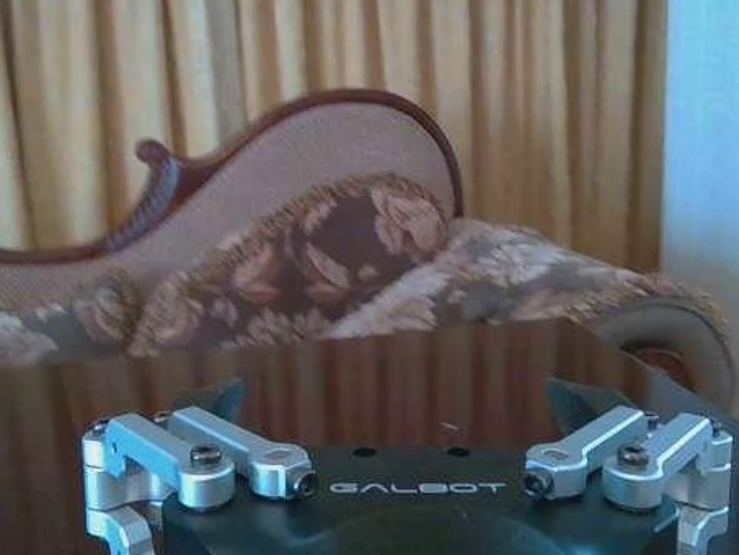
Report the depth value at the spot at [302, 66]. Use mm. 2121 mm.
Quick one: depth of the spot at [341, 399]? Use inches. I'd say 17.1 in.
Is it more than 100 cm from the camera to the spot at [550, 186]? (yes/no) Yes
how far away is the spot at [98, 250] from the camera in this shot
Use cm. Approximately 160.4 cm.
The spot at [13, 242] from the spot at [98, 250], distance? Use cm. Best guess: 61.4 cm.
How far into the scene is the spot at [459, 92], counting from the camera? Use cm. 222.9 cm.
